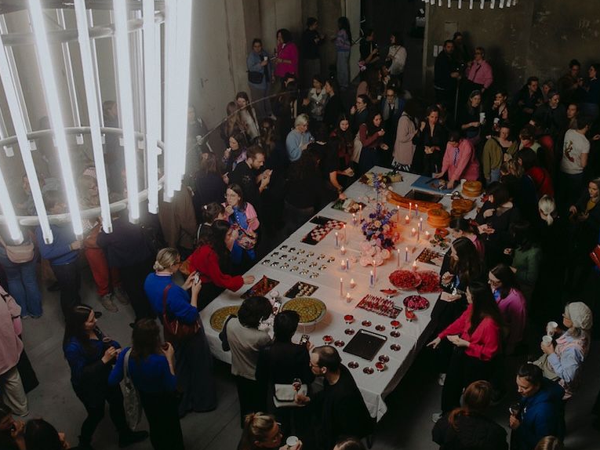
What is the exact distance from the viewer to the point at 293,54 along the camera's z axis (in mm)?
12057

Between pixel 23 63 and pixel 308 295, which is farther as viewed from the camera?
pixel 23 63

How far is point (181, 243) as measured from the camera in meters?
7.58

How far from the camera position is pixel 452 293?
5.59m

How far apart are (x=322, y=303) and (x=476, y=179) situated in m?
3.48

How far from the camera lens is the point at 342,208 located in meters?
7.64

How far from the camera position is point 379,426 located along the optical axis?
18.5 feet

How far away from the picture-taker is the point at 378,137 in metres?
8.75

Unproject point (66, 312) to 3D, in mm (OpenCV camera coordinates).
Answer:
(-1784, 680, 4993)

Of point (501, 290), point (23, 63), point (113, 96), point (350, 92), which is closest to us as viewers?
point (501, 290)

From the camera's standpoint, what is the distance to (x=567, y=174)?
8235mm

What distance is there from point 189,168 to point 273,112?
3.70 m

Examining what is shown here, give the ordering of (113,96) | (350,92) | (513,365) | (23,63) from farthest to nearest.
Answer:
(350,92) → (113,96) → (23,63) → (513,365)

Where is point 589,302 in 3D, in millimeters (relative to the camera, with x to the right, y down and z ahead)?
(3410, 911, 6908)

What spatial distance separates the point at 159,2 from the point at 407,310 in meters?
4.08

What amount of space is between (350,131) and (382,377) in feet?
16.4

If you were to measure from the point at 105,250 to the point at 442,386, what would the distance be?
3.69m

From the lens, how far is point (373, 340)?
544 centimetres

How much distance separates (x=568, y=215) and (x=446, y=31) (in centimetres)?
664

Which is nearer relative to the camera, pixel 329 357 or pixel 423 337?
pixel 329 357

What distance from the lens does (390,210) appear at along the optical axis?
7.42 metres

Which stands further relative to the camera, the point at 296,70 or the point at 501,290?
the point at 296,70

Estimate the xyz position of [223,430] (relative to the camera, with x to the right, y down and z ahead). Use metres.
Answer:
(-0.69, 1.90, 5.77)
